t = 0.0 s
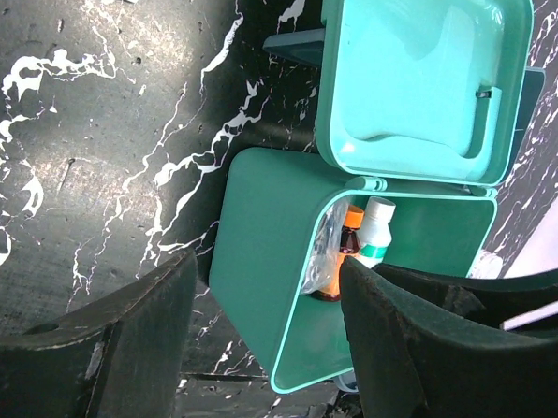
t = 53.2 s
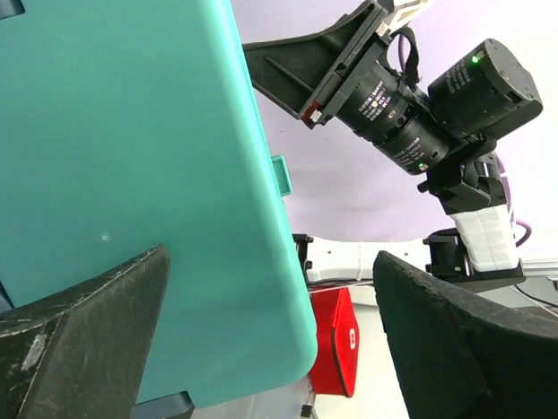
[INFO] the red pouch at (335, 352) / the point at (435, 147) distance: 711 mm
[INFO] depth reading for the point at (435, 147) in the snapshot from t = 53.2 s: 311 mm
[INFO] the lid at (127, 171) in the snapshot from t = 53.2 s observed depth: 132 mm
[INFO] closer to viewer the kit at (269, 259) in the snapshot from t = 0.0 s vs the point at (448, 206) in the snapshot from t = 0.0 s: the kit at (269, 259) in the snapshot from t = 0.0 s
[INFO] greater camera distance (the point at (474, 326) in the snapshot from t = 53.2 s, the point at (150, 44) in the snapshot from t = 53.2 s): the point at (150, 44) in the snapshot from t = 53.2 s
